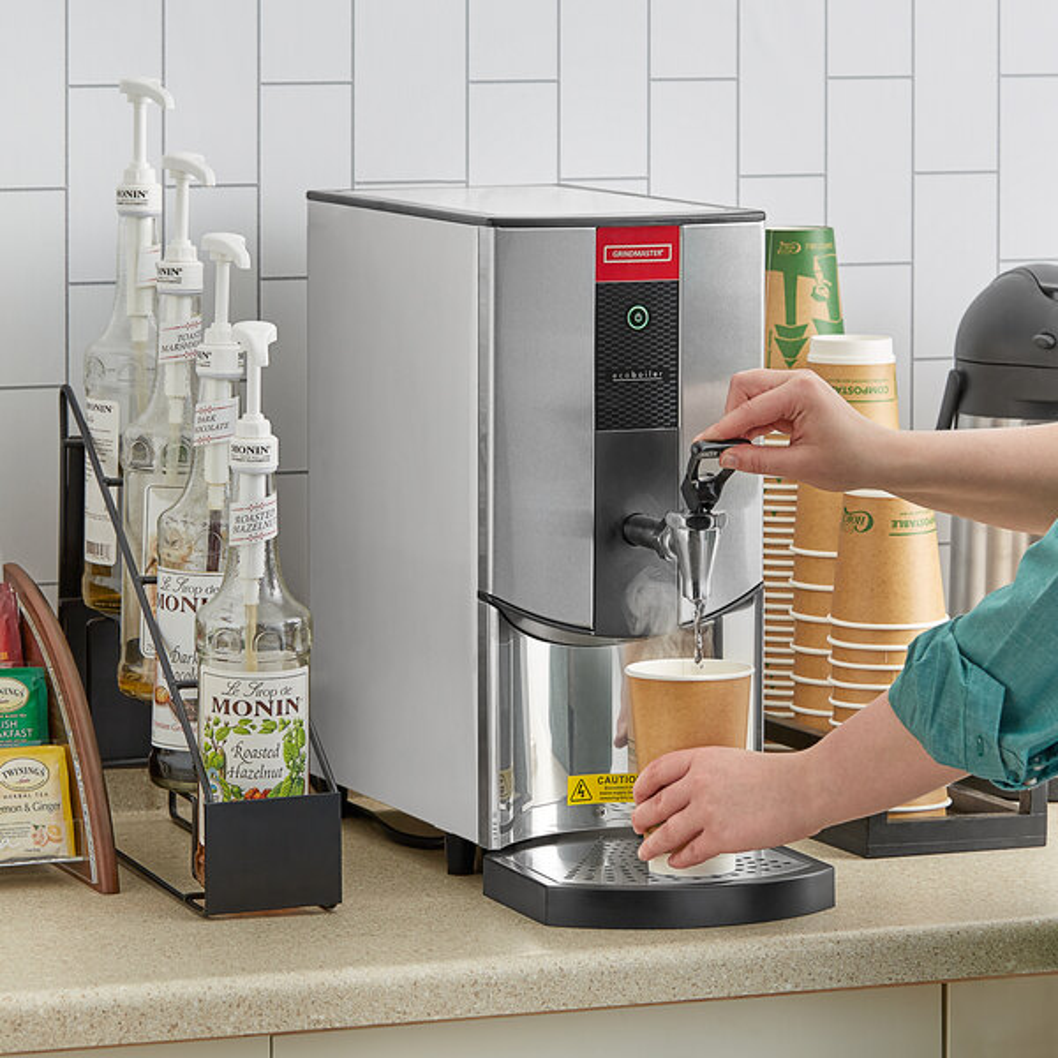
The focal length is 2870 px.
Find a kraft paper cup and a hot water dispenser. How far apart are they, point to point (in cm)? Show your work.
Kraft paper cup: pixel (688, 718), depth ≈ 190.3 cm
Hot water dispenser: pixel (526, 519), depth ≈ 201.8 cm
Offset across the image ≈ 17.1 cm
Depth offset = 201.8 - 190.3 = 11.5 cm
Straight-line distance = √(offset across the image² + depth offset²) = √(17.1² + 11.5²) = 20.6 cm
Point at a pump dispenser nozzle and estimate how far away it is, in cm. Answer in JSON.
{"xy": [253, 475], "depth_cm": 198.4}
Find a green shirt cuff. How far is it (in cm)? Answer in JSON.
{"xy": [954, 707], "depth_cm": 173.4}
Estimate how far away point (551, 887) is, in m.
1.969
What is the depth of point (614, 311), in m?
2.004
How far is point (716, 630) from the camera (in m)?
2.091
